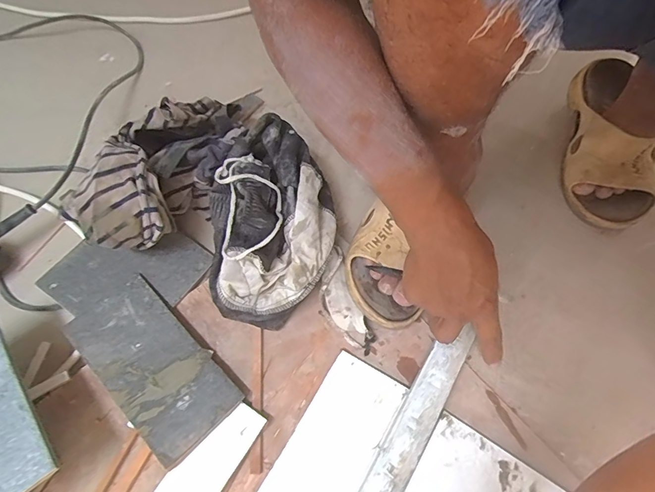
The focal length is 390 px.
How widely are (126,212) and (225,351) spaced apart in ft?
0.606

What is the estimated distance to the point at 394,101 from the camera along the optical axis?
1.025 ft

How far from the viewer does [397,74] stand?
0.964ft

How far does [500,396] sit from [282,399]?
239 mm

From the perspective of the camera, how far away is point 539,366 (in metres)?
0.447

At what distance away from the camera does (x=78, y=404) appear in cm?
41.7

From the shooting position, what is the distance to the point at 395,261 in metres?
0.442

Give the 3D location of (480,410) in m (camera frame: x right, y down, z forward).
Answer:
(0.163, 0.175, 0.420)

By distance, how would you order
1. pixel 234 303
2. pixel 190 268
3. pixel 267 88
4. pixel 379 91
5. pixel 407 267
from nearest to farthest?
pixel 379 91, pixel 407 267, pixel 234 303, pixel 190 268, pixel 267 88

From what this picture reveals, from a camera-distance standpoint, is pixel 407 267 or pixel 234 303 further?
pixel 234 303

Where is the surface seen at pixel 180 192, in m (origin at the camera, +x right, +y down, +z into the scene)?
(-0.190, -0.070, 0.511)

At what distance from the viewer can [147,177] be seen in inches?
16.97

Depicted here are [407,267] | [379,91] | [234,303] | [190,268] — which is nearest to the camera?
[379,91]

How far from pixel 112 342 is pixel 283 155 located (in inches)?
11.03

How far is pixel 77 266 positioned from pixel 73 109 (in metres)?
0.478

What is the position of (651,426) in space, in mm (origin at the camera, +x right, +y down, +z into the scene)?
(344, 191, 418)

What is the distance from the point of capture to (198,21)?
0.694m

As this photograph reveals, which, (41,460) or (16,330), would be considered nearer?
(41,460)

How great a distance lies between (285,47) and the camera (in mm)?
296

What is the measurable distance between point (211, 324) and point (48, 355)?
0.573 ft

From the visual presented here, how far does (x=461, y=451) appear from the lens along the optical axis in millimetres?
394

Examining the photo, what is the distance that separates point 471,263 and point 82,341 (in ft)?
1.344

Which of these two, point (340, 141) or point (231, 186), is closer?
point (340, 141)
